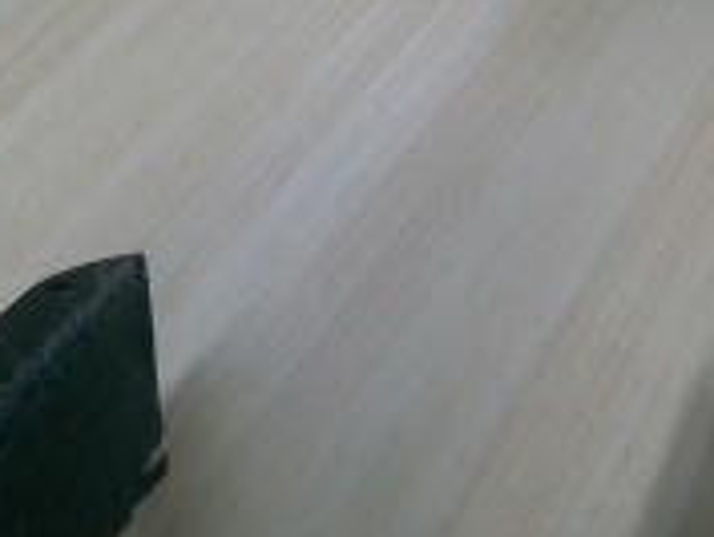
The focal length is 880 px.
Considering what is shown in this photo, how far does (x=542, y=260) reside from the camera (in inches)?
4.52

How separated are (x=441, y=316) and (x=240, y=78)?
1.87 inches

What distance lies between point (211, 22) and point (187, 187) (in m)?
0.03

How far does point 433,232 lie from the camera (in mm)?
118

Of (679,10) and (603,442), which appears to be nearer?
(603,442)

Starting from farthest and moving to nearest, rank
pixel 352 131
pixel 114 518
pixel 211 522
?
1. pixel 352 131
2. pixel 211 522
3. pixel 114 518

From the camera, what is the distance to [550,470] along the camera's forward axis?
0.10m

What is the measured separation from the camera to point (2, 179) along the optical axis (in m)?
0.12

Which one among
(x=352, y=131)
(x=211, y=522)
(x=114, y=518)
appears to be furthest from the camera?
(x=352, y=131)

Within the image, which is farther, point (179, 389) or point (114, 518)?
point (179, 389)

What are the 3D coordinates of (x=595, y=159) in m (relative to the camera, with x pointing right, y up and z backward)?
(0.034, 0.015, -0.122)

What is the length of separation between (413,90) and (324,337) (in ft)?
0.13

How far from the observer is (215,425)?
107mm

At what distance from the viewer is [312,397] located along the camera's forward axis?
108 mm

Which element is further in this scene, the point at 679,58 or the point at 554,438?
the point at 679,58

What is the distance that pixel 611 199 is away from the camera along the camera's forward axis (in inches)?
4.67

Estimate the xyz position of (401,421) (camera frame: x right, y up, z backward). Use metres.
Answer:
(0.006, -0.019, -0.106)

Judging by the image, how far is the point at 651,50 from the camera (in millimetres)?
130

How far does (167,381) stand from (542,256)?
51 mm

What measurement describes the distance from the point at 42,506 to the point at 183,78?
7.7cm

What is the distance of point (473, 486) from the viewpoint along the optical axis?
0.10m

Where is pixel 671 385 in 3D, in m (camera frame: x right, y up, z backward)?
(0.039, -0.015, -0.107)
